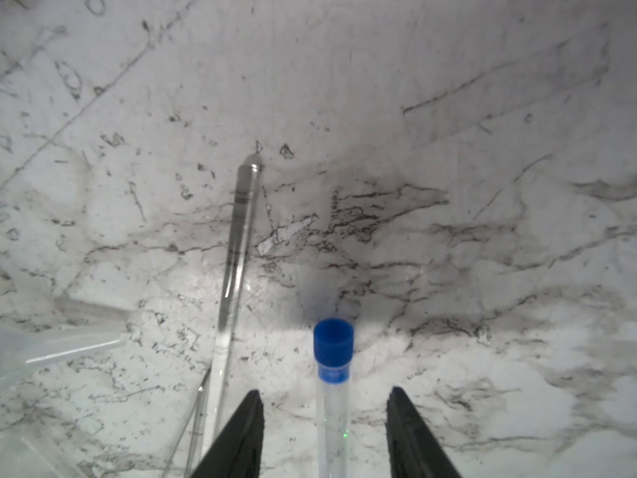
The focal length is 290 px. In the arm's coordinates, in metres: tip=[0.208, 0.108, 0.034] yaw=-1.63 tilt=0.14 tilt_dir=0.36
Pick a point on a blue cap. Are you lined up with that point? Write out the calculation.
Blue cap: pixel (333, 332)
Spot straight below the gripper: (319, 374)
Gap right in the picture: about 0.005 m
Gap up in the picture: about 0.014 m
Picture right, in the arm's axes = (cos(yaw), sin(yaw)) = (cos(-1.63), sin(-1.63)) = (-0.059, -0.998)
Picture up, in the arm's axes = (-sin(yaw), cos(yaw)) = (0.998, -0.059)
Move = gap right * picture right + gap up * picture up = 0.005 * (-0.059, -0.998) + 0.014 * (0.998, -0.059) = (0.014, -0.006) m
New position = tip + move = (0.208, 0.108) + (0.014, -0.006) = (0.222, 0.102) m
Distance to move = sqrt(0.014^2 + (-0.006)^2) = 0.015 m
Lined up (within 0.02 m)? 0.015 < 0.02, so yes
